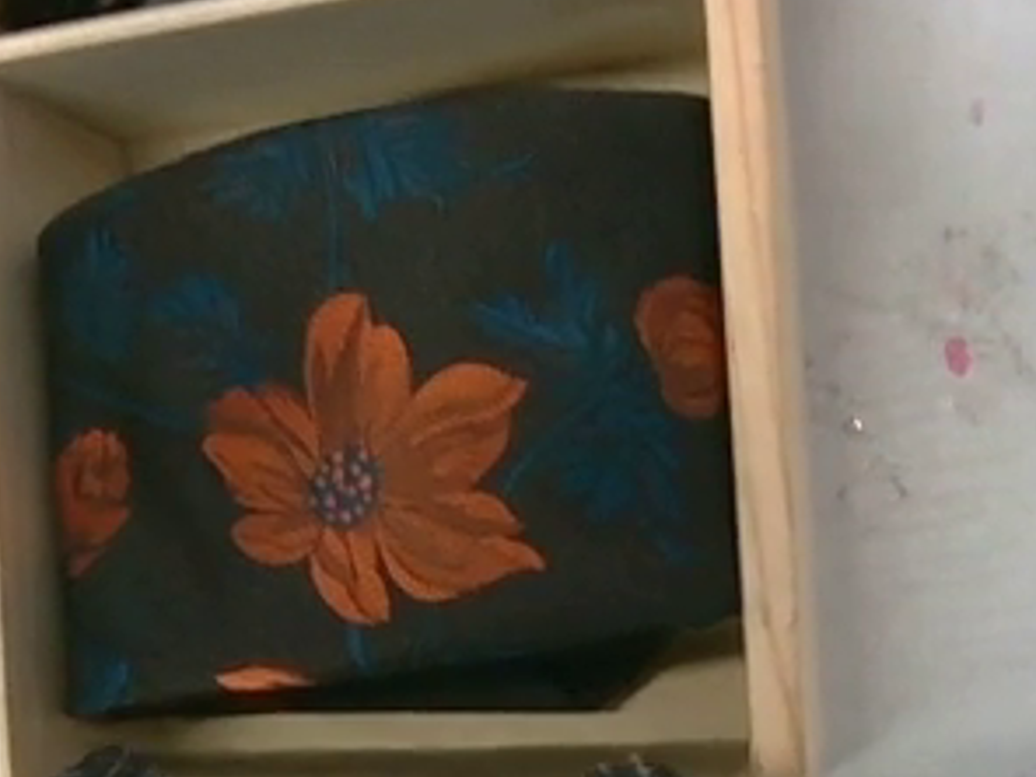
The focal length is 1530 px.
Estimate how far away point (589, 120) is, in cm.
18.1
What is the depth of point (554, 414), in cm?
17.9
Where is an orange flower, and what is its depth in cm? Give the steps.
Position in the image: (355, 470)
Edges: (325, 303), (424, 598)
Size in pixels = sqrt((424 - 325)^2 + (598 - 303)^2) = 311 px
Physical size ≈ 3.8 cm
Distance = focal length * physical size / size in pixels = 1530 * 3.8 / 311 = 18.7 cm
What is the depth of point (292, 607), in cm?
18.7
